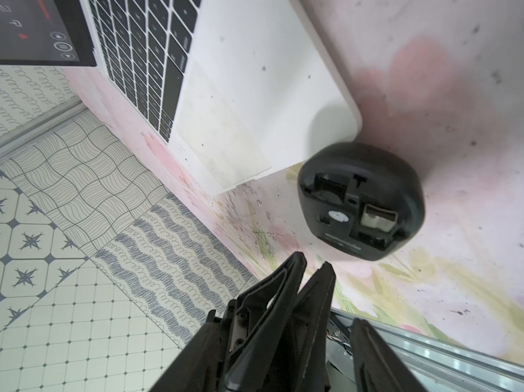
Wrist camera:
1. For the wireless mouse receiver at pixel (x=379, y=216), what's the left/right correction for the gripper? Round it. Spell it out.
right: four centimetres
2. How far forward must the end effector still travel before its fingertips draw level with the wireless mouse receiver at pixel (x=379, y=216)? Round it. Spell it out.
two centimetres
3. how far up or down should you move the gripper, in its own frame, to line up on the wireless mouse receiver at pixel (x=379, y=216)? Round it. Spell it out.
up: four centimetres
